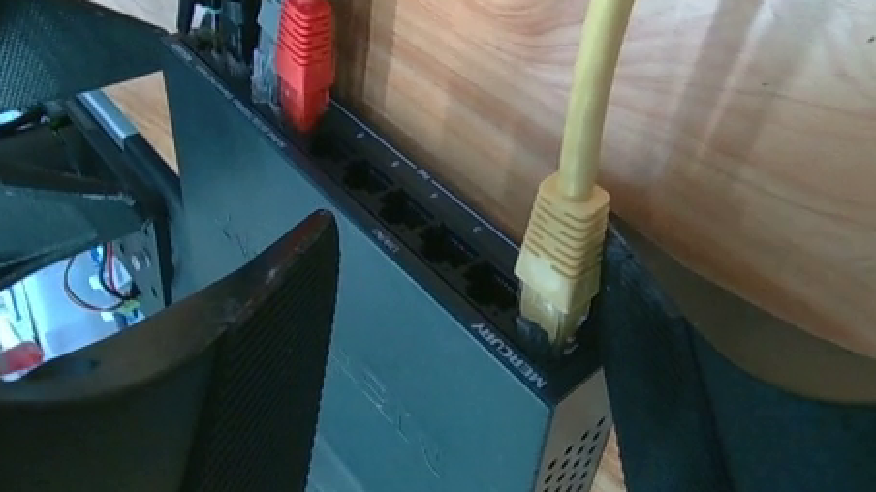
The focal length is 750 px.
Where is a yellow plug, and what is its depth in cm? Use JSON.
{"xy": [563, 248], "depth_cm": 12.9}
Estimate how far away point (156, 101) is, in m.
0.324
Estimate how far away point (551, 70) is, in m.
0.147
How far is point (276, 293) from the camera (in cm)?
10.4
